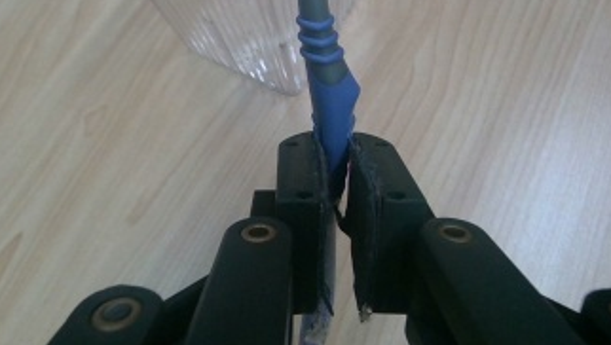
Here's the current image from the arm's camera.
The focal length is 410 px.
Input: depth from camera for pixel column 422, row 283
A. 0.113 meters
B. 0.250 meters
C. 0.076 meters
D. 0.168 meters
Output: C
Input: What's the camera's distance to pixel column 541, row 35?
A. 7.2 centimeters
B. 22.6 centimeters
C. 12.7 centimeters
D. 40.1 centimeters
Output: B
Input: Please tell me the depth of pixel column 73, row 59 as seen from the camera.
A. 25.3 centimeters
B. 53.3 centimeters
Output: A
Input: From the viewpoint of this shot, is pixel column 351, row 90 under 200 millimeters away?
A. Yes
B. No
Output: A
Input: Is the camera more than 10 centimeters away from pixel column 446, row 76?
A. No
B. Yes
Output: B
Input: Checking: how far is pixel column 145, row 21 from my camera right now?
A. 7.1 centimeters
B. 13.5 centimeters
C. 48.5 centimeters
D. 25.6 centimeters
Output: D
